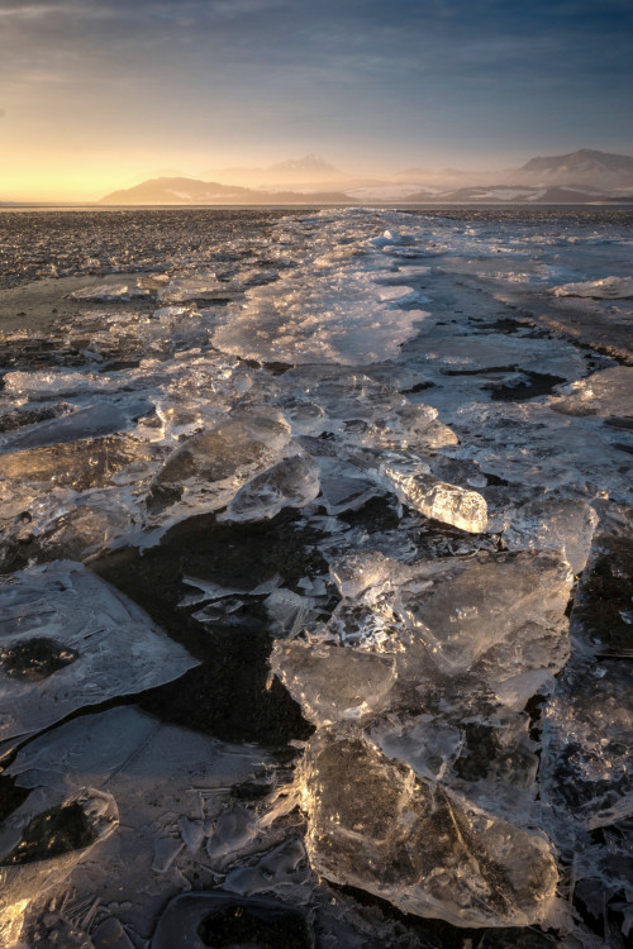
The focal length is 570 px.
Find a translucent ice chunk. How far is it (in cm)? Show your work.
Position in the image: (418, 842)
Opposite edges: (301, 778), (550, 907)
Apparent span = √((550 - 301)² + (907 - 778)²) = 280 px
True span ≈ 38.0 cm
Distance = focal length × true span / apparent span = 570 × 38.0 / 280 = 77.4 cm
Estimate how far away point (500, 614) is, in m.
1.10
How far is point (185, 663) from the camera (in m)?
1.08
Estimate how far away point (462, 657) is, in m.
1.03
